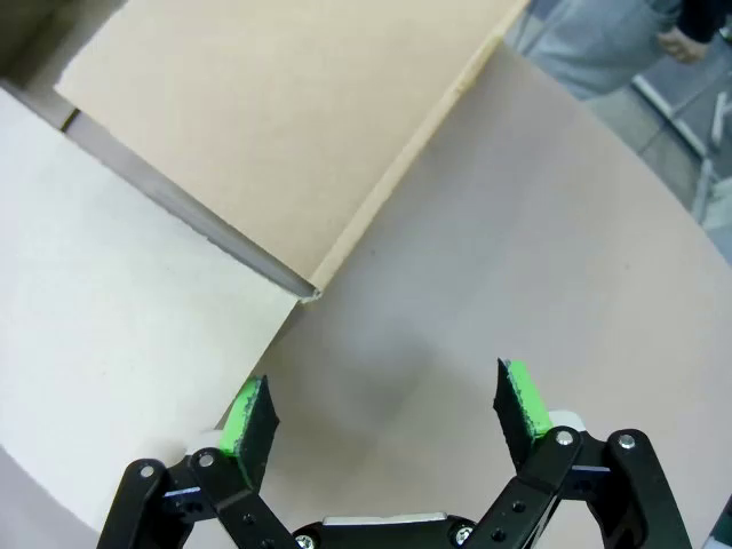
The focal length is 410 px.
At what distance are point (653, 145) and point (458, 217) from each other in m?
1.494

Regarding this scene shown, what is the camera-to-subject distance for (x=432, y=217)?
26.5cm

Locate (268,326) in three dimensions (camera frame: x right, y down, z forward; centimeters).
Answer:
(-3.2, 1.4, 13.4)

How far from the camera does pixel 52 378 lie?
0.399ft

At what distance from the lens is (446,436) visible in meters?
0.252

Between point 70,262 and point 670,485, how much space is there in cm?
45.4

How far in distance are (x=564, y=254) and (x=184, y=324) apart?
25.2 cm

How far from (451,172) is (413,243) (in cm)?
5.7

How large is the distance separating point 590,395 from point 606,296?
0.244ft

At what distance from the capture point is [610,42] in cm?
65.2

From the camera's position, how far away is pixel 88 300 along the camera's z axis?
0.419 feet

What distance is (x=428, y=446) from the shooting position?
250 mm

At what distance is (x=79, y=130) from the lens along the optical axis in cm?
23.8

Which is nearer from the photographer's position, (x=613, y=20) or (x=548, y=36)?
(x=613, y=20)

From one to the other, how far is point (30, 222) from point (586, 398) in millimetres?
345

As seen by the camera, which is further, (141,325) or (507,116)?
(507,116)

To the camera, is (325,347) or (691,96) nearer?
(325,347)

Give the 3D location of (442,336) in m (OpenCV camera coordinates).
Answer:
(0.047, 0.034, 0.258)

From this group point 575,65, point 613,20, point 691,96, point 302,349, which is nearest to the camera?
point 302,349

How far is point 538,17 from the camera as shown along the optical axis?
119.8 cm

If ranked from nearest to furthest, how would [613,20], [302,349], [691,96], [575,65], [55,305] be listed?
[55,305], [302,349], [613,20], [575,65], [691,96]

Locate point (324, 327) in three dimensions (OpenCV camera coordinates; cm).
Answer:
(-2.5, 2.7, 24.8)

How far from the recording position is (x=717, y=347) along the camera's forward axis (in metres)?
0.293
